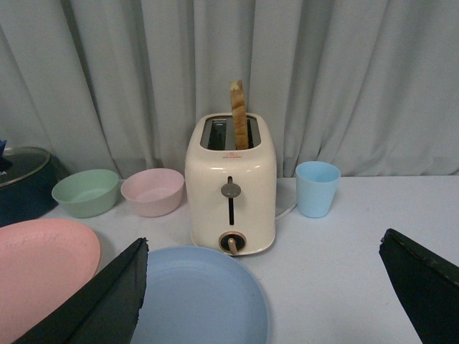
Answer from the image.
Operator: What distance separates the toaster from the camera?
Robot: That's 14.1 inches.
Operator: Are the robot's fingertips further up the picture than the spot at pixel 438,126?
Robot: No.
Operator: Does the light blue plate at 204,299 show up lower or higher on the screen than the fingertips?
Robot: The light blue plate at 204,299 is lower in the photo.
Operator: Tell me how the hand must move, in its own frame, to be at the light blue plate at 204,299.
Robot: That's 1.6 inches left, 10.0 inches down and 6.4 inches forward.
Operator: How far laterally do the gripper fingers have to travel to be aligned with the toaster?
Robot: 0.3 inches left.
